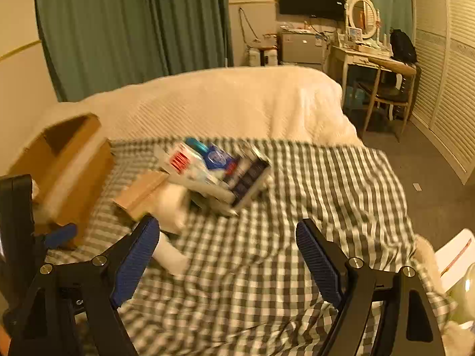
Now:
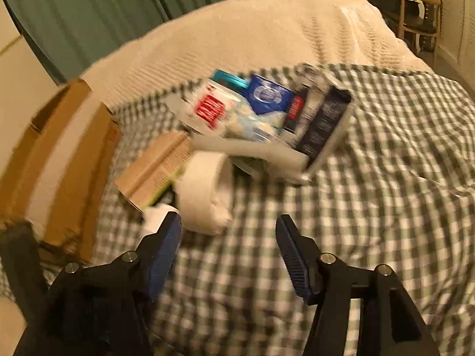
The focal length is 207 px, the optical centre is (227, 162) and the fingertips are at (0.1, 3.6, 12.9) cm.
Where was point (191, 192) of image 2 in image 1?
[163, 207]
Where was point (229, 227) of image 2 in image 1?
[181, 234]
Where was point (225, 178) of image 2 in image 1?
[184, 203]
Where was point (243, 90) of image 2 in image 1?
[203, 152]
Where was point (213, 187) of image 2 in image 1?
[175, 206]
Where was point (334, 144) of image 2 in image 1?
[255, 194]
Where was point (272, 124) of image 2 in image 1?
[216, 176]
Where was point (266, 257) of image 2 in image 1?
[200, 254]
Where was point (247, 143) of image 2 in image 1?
[199, 185]
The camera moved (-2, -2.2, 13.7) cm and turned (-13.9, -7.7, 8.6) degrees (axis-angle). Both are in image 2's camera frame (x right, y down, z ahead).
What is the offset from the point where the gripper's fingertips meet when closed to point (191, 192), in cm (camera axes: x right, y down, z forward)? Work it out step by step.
In image 1: (163, 207)
Lens distortion: too large to triangulate
Depth by eye ≈ 17.0 cm
Right of the camera = (x − centre x) × depth / focal length = (191 − 227) × 17.0 / 207 = -3.0 cm
Down from the camera = (y − centre y) × depth / focal length = (192 − 162) × 17.0 / 207 = 2.5 cm
Offset = (right, down, depth) − fingertips = (-3.0, 2.5, 17.0) − (0.1, 3.6, 12.9) = (-3.1, -1.1, 4.1) cm
Would the fingertips close on that exact spot? no
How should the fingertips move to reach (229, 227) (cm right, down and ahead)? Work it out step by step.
In image 1: (181, 234)
Lens distortion: too large to triangulate
Depth by eye ≈ 20.2 cm
Right of the camera ≈ 0.2 cm
Down from the camera ≈ 6.6 cm
Offset = (right, down, depth) − fingertips = (0.2, 6.6, 20.2) − (0.1, 3.6, 12.9) = (0.1, 3.0, 7.3) cm
Would the fingertips close on that exact spot? no
